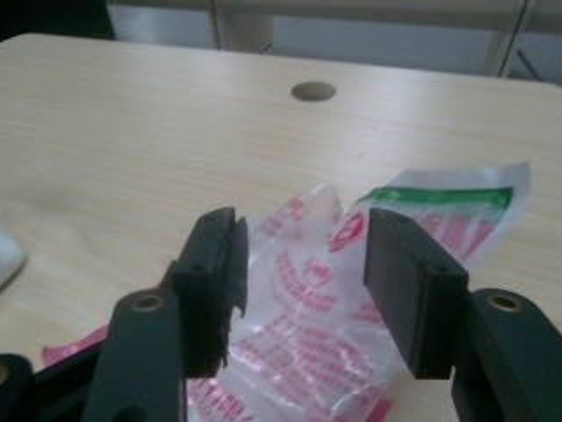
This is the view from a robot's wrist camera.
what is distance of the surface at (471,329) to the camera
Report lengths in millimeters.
Approx. 66 mm
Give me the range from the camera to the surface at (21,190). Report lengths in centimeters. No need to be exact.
Approx. 32 cm
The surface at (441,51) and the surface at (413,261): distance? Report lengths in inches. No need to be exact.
Approx. 95 in
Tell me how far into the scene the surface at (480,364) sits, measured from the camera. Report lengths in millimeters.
Approx. 65 mm
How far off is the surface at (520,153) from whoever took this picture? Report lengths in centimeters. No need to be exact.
Approx. 32 cm
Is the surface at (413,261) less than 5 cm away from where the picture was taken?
Nope
